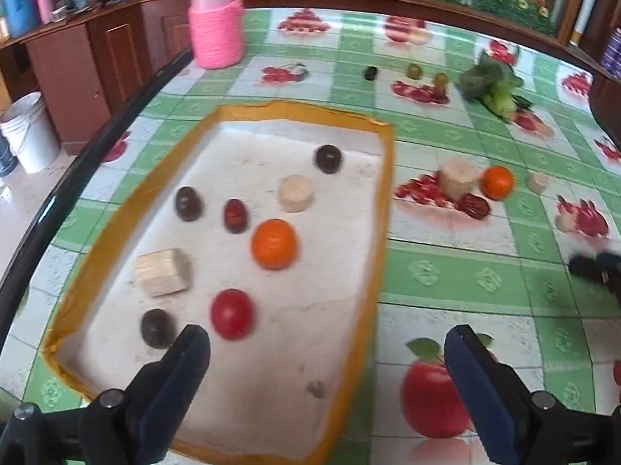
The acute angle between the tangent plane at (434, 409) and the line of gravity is 88 deg.
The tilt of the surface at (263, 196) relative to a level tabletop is 1 deg.
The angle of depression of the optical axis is 52 deg.
